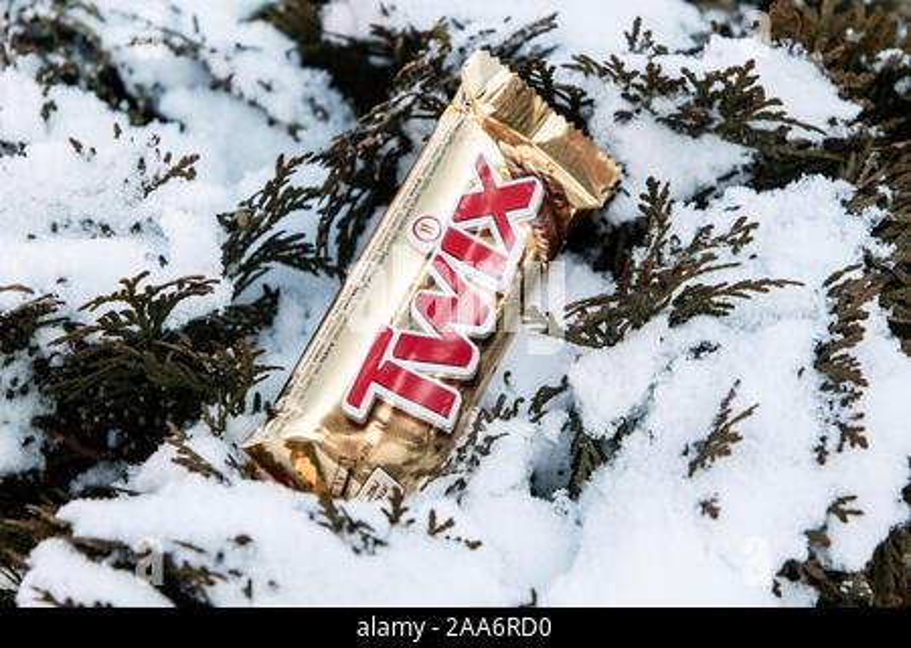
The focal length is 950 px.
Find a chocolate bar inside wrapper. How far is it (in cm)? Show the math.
Location: (434, 294)
Edge pixels: (316, 489), (543, 104)
Apparent size = √((543 − 316)² + (489 − 104)²) = 447 px
True size ≈ 12.8 cm
Depth = focal length × true size / apparent size = 950 × 12.8 / 447 = 27.2 cm
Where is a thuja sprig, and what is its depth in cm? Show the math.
Location: (665, 278)
Edge pixels: (561, 333), (758, 225)
Apparent size = √((758 − 561)² + (333 − 225)²) = 225 px
True size ≈ 6.2 cm
Depth = focal length × true size / apparent size = 950 × 6.2 / 225 = 26.2 cm
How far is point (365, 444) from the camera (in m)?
0.26
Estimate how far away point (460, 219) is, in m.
0.28
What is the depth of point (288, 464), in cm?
26.2
